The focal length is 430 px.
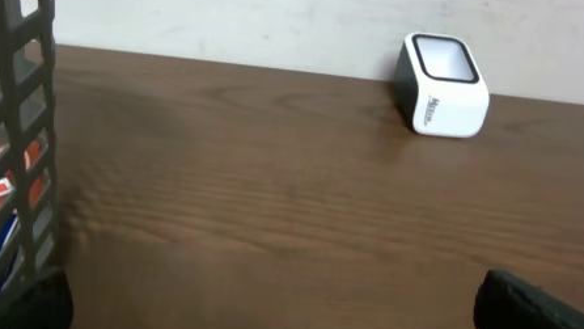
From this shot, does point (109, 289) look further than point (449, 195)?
No

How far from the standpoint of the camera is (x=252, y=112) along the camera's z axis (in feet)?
1.595

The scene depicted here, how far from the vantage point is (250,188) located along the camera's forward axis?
1.237 feet

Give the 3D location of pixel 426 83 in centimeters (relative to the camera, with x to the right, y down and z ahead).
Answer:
(14.7, -9.0, 47.1)

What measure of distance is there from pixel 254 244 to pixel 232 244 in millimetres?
17

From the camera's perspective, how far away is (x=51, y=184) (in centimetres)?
22.6

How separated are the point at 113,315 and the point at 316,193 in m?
0.194

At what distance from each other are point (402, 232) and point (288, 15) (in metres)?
0.334

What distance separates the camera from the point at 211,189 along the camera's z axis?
367mm

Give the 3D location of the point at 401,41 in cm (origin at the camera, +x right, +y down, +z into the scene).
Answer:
(14.9, -16.9, 58.2)

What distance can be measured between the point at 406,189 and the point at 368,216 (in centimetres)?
6.2

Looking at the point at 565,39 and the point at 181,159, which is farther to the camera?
the point at 565,39

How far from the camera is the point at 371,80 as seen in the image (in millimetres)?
608

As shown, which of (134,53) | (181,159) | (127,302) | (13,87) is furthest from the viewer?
(134,53)

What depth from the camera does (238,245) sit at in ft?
1.053

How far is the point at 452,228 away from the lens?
0.374 metres

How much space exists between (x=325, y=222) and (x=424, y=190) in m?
0.115

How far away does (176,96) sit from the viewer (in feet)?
1.604

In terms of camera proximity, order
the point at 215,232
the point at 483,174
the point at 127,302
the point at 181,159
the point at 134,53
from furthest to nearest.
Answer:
the point at 134,53, the point at 483,174, the point at 181,159, the point at 215,232, the point at 127,302

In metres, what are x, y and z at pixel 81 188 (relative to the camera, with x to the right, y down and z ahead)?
(-0.173, 0.019, 0.342)

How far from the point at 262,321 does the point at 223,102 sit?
287 mm

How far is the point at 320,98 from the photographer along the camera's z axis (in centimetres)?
53.9

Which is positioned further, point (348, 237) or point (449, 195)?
point (449, 195)
